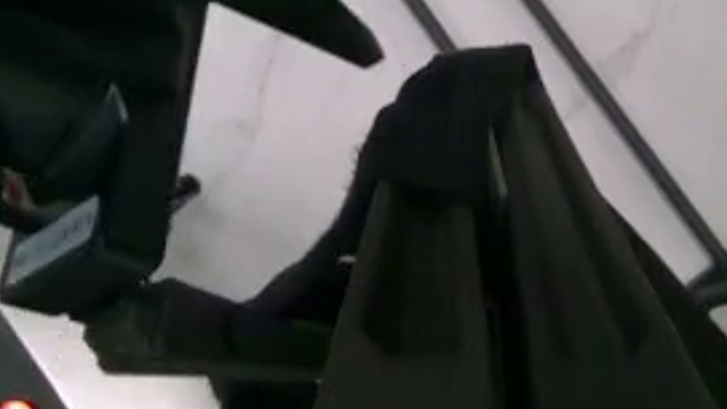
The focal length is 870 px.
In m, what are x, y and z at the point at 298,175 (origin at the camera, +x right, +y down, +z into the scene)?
(-0.071, -0.034, 0.967)

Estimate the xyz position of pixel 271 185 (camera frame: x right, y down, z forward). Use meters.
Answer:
(-0.100, -0.022, 0.957)

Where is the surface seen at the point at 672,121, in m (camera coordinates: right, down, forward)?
(0.401, -0.108, 1.104)

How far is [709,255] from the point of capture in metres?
1.052

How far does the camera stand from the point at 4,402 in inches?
24.06

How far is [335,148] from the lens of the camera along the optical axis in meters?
0.986

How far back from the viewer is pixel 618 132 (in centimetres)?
107.0

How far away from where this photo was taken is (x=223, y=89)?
972 millimetres

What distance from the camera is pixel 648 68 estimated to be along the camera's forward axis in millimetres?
1118

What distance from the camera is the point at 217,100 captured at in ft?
3.178

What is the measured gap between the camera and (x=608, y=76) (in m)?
1.099

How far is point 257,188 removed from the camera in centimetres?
95.1
